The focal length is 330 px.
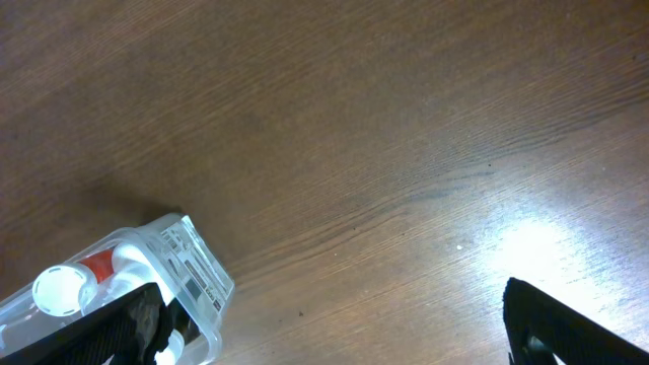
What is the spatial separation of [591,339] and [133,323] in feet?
0.312

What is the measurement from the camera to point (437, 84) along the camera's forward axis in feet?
1.046

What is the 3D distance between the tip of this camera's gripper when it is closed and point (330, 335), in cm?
31.4

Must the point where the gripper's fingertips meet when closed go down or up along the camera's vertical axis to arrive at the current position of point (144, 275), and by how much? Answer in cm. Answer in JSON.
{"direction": "down", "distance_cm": 3.8}

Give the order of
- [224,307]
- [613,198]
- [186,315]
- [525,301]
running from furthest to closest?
[613,198] → [224,307] → [186,315] → [525,301]

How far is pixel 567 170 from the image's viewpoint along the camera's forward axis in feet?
1.089

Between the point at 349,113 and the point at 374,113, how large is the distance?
0.082 ft

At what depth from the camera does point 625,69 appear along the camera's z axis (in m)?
0.312

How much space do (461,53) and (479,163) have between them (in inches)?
4.31

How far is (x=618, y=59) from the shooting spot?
310 millimetres

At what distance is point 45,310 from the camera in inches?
8.52

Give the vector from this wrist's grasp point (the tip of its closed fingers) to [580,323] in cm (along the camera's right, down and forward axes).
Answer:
(5.5, -0.5, -2.6)

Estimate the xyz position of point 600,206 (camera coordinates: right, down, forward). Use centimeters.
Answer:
(29.0, 2.6, 33.8)

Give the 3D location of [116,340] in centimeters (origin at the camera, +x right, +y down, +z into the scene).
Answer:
(-4.4, 3.4, 7.0)

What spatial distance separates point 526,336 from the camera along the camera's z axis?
8.0 centimetres

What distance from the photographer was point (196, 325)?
0.947 feet

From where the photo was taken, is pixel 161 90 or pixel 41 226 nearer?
pixel 161 90

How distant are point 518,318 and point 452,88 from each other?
278mm

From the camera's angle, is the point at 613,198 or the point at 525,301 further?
the point at 613,198

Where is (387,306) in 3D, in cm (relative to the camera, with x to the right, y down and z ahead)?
(7.4, 14.0, 36.6)

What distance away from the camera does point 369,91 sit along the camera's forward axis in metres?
0.321

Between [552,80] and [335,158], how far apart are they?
223mm

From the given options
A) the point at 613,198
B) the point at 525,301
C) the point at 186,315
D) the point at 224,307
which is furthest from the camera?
the point at 613,198

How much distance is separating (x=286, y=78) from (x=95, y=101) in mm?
195

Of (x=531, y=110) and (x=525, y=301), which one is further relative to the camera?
(x=531, y=110)

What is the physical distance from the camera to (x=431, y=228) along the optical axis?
0.347m

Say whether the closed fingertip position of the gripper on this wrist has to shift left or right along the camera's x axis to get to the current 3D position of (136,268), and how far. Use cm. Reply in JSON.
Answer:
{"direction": "left", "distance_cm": 14.3}
